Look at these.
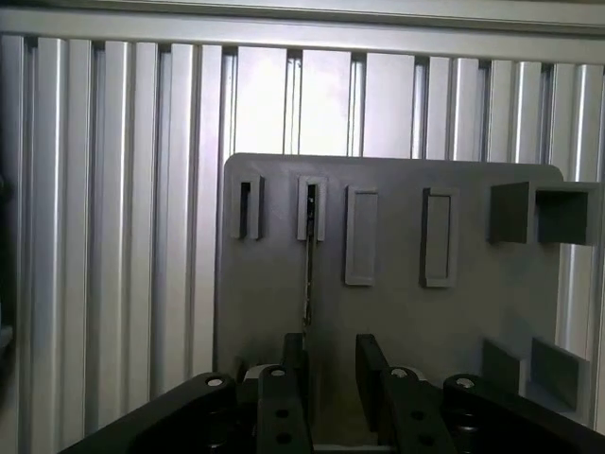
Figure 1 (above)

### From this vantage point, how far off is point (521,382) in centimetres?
19

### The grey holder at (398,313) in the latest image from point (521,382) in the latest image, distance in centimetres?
7

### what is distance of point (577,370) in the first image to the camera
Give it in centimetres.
20

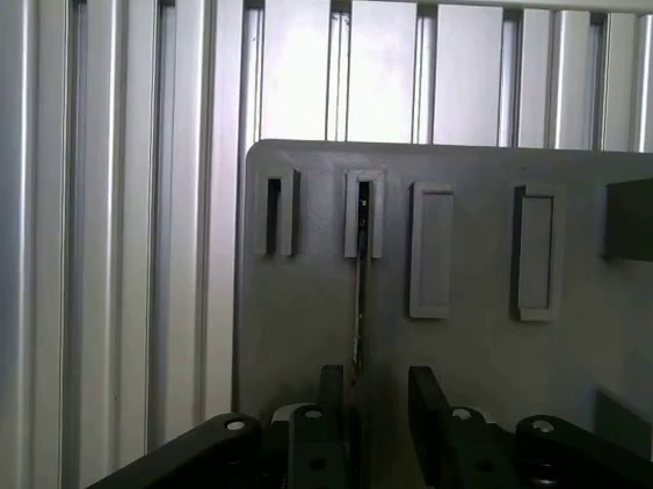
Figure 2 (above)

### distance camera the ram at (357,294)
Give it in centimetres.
20

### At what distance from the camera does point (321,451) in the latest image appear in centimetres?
9

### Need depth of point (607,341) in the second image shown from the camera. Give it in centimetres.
20

